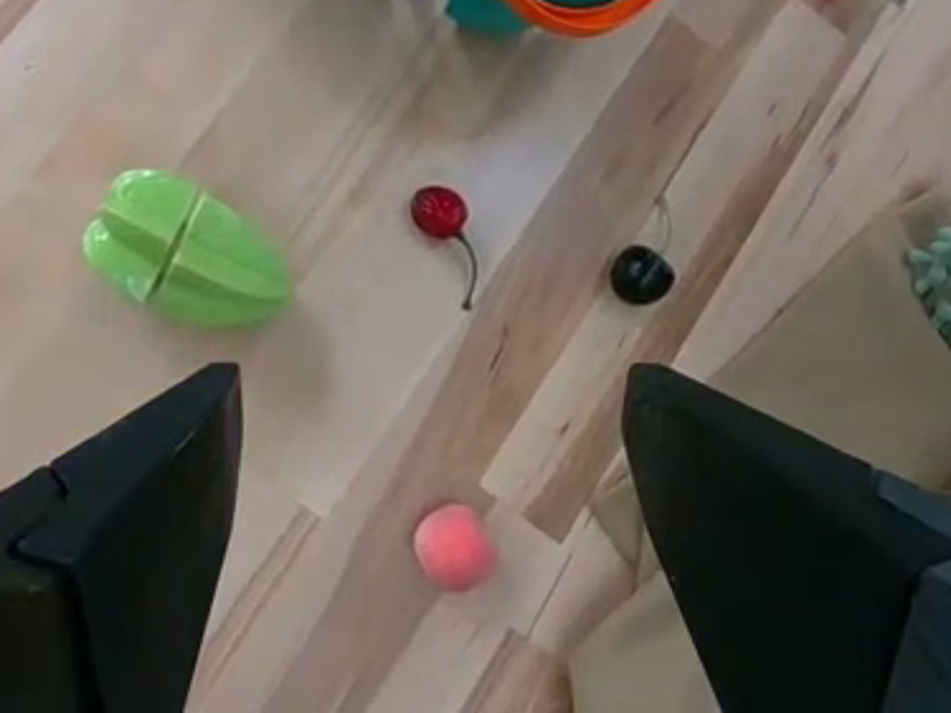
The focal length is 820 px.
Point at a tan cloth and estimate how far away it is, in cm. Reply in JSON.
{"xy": [853, 371], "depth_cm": 37.4}
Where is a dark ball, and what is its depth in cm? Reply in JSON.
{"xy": [642, 272], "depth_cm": 35.1}
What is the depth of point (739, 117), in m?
0.385
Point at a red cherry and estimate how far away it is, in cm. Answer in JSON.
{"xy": [439, 214], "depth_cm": 34.5}
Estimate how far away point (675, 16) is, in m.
0.387
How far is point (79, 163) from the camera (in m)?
0.337
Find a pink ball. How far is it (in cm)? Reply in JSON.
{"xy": [457, 556], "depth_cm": 31.7}
